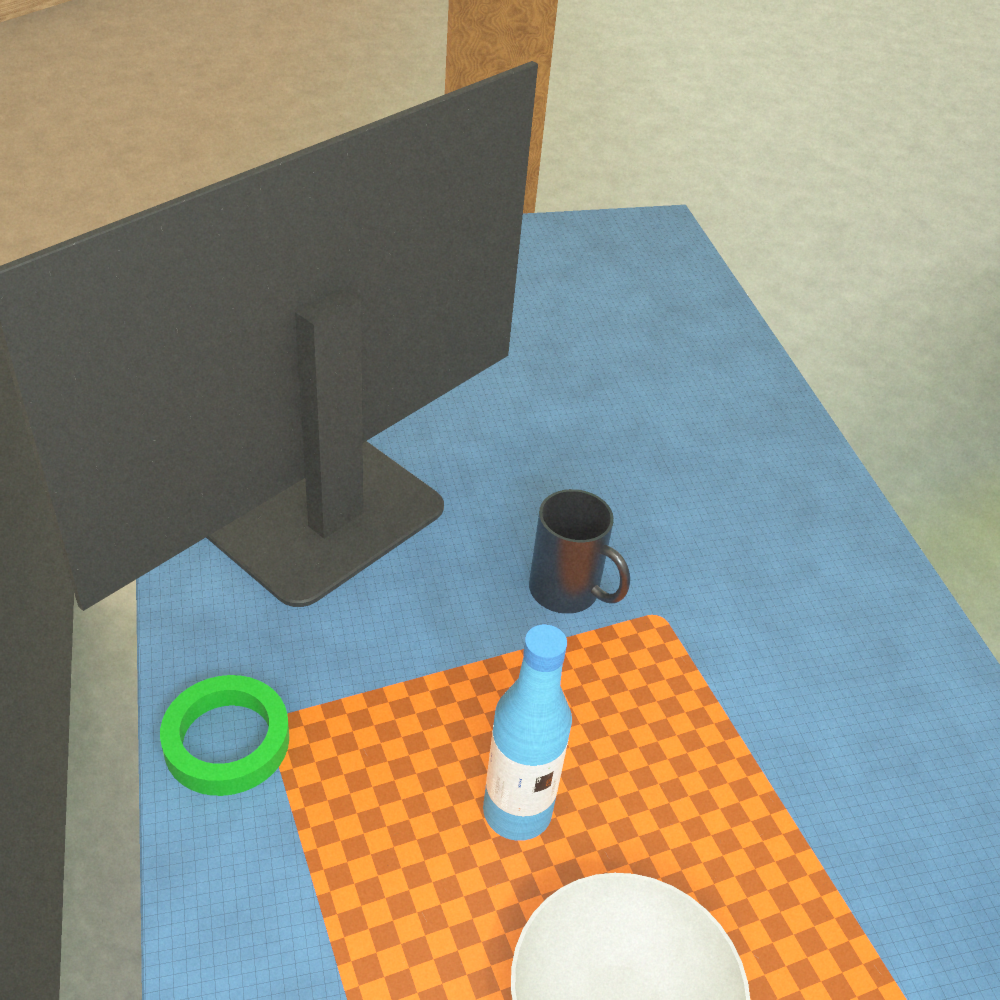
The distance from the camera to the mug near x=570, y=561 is 107 centimetres.
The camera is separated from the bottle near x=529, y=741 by 84 centimetres.
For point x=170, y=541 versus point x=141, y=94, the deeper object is point x=141, y=94.
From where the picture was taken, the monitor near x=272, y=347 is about 98 centimetres away.
